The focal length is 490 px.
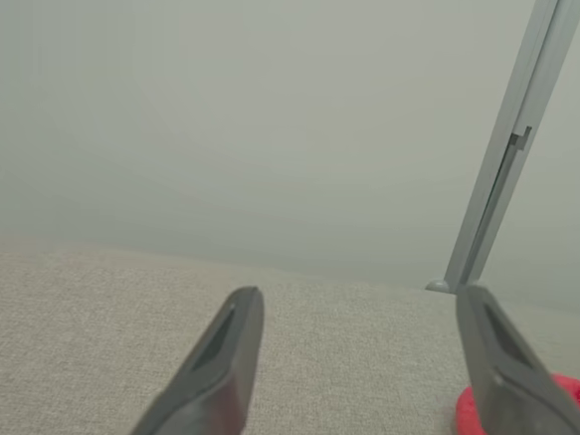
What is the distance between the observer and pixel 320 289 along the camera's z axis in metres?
0.428

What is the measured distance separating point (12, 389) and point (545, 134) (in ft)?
2.251

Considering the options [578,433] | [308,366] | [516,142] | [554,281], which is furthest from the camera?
[554,281]

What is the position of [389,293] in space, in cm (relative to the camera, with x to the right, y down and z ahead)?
(9.0, 7.0, 44.1)

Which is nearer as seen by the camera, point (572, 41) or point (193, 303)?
point (193, 303)

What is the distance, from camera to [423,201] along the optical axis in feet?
2.338

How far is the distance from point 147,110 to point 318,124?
0.719ft

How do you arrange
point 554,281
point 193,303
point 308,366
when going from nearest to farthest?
point 308,366
point 193,303
point 554,281

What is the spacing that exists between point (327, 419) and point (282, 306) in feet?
0.415

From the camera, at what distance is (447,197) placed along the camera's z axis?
0.710 m

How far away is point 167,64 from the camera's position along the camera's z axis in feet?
2.130

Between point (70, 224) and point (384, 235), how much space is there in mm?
443

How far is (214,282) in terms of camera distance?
415 millimetres

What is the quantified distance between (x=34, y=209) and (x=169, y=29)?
12.27 inches

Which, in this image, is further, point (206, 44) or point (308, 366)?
point (206, 44)

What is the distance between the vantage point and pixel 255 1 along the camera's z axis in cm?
61.6

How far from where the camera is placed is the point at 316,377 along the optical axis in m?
0.305

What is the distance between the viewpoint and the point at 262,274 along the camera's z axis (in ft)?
1.450

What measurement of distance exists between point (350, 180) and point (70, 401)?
498mm

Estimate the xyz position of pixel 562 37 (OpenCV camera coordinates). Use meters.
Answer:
(0.365, -0.244, 0.623)

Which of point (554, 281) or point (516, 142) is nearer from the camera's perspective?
point (516, 142)

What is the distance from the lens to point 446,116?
66.3 centimetres

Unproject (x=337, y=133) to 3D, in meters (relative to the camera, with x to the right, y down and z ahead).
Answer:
(0.065, -0.113, 0.676)
